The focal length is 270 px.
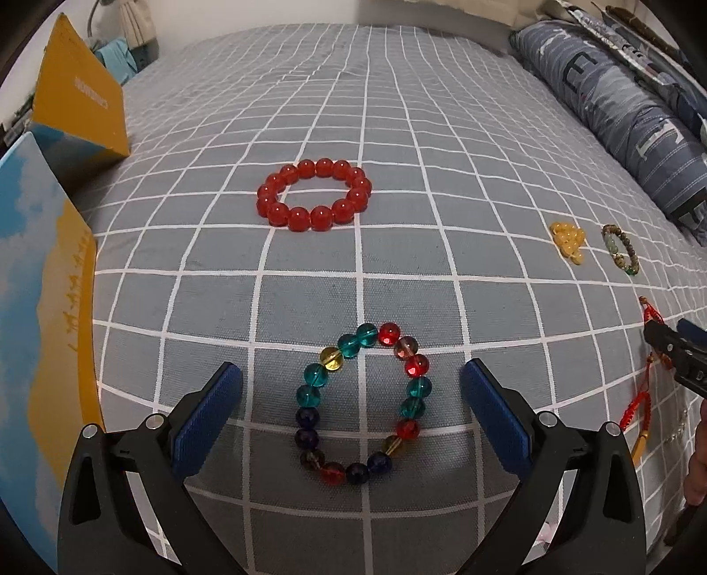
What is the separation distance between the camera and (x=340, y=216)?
0.155 metres

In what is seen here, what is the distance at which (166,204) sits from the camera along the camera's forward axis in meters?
0.164

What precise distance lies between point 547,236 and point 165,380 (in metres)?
0.259

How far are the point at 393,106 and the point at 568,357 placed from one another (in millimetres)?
323

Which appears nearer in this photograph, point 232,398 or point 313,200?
point 232,398

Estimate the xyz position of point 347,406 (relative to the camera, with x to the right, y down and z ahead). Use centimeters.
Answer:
(-0.2, 4.8, 10.5)

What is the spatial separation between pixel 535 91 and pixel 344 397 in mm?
917

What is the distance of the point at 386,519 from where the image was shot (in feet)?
0.264

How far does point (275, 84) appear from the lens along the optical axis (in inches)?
13.36

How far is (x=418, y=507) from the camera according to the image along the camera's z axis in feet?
0.272

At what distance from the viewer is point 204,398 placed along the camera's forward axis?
7.7cm

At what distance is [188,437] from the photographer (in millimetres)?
60

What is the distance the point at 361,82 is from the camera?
0.344m

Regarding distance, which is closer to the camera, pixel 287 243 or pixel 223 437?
pixel 223 437

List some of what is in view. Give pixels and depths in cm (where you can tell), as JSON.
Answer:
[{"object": "white grid", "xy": [398, 132], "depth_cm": 23.4}, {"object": "rolled blue striped quilt", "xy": [619, 110]}, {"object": "multicoloured glass bead bracelet", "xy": [305, 416]}, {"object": "red bead bracelet", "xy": [314, 194]}]

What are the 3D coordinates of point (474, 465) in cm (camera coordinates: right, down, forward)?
(5.3, 7.6, 9.1)

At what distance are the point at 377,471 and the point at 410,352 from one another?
5.3 centimetres
